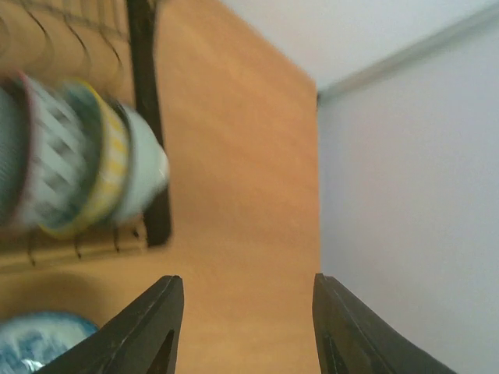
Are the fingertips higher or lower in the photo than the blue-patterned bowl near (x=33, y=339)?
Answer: Higher.
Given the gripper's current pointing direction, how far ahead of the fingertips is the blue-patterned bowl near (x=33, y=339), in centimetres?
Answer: 9.1 cm.
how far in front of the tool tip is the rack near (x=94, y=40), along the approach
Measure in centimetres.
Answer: 29.7 cm.
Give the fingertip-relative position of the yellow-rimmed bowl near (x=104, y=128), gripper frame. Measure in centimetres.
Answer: Left by 10.3 cm, up by 1.4 cm, forward by 14.0 cm.
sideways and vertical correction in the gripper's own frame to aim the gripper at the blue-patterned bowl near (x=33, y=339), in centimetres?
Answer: Left by 17.1 cm, down by 14.4 cm.
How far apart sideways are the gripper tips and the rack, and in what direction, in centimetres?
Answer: Left by 17.1 cm.
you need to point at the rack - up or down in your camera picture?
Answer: Up.
